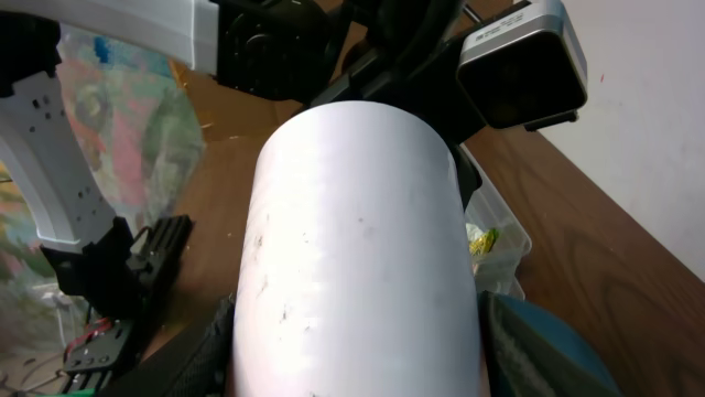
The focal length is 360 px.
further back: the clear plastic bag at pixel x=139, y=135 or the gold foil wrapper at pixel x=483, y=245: the clear plastic bag
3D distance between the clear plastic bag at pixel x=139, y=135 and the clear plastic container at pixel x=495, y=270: 929 mm
